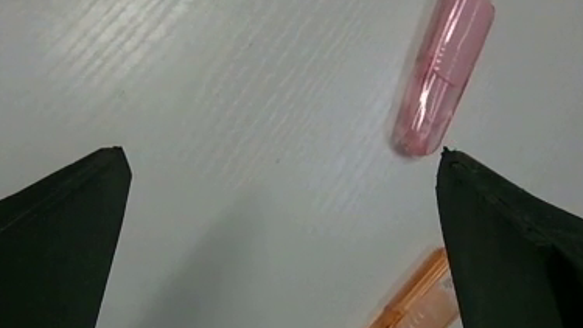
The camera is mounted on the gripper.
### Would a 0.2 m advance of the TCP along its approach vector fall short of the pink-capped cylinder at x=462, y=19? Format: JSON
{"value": false}

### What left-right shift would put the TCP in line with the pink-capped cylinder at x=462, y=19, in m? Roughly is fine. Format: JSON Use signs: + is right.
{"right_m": 0.08}

